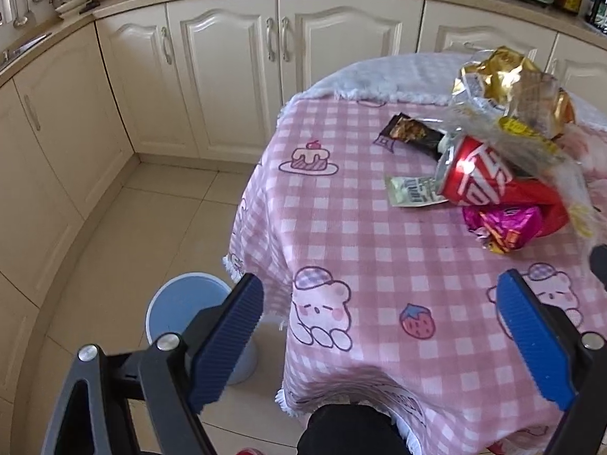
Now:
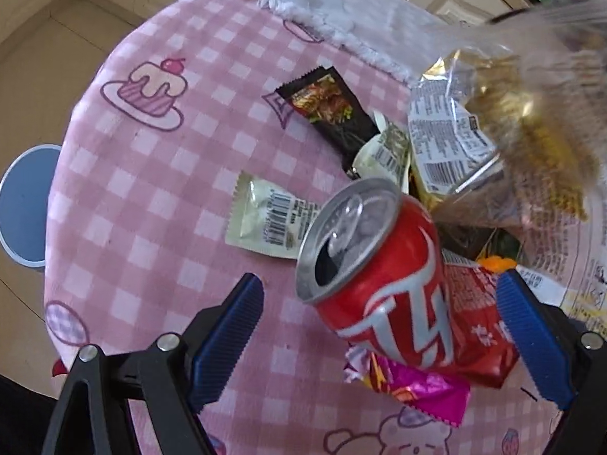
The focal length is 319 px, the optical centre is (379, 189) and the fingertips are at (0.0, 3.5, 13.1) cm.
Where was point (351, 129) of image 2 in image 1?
[429, 139]
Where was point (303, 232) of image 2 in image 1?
[429, 191]
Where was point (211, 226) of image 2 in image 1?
[380, 205]
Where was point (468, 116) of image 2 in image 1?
[488, 101]
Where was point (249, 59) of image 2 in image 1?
[352, 128]
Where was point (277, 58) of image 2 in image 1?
[367, 122]
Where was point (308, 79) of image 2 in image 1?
[392, 123]
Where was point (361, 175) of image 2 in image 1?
[445, 152]
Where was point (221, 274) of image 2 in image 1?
[396, 223]
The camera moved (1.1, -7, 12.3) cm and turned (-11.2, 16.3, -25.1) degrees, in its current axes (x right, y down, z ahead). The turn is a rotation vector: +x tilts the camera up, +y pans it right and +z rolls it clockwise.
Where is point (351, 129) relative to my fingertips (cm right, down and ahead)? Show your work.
Same point in image 1: (429, 139)
Lens distortion: small
Without the rotation = (429, 139) rotated by (11.2, -16.3, 25.1) degrees = (371, 82)
Parallax in y = 82 - 129 = -47 px
Pixels from centre = 82 - 189 = -107 px
Depth = (focal length * move down - pixels from centre * move ahead) / parallax = (319 * (-7) - (-107) * 12.3) / (-47) = (-2233 - (-1316.1)) / (-47) = -916.9 / (-47) = 19.5 cm
Right of the camera = (x - centre x) * depth / focal length = (351 - 379) * 19.5 / 319 = -1.7 cm
Down from the camera = (y - centre y) * depth / focal length = (129 - 189) * 19.5 / 319 = -3.7 cm
Offset = (right, down, depth) - fingertips = (-1.7, -3.7, 19.5) - (0.0, 3.5, 13.1) = (-1.7, -7.2, 6.4) cm
Would the fingertips close on that exact spot? no
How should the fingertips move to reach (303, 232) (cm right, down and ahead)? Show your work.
Same point in image 1: (429, 191)
Lens distortion: small
Without the rotation = (429, 191) rotated by (11.2, -16.3, 25.1) degrees = (348, 131)
Parallax in y = 131 - 232 = -101 px
Pixels from centre = 131 - 189 = -58 px
Depth = (focal length * move down - pixels from centre * move ahead) / parallax = (319 * (-7) - (-58) * 12.3) / (-101) = (-2233 - (-713.4)) / (-101) = -1519.6 / (-101) = 15.0 cm
Right of the camera = (x - centre x) * depth / focal length = (303 - 379) * 15.0 / 319 = -3.6 cm
Down from the camera = (y - centre y) * depth / focal length = (232 - 189) * 15.0 / 319 = 2.0 cm
Offset = (right, down, depth) - fingertips = (-3.6, 2.0, 15.0) - (0.0, 3.5, 13.1) = (-3.6, -1.5, 1.9) cm
Would the fingertips close on that exact spot? no
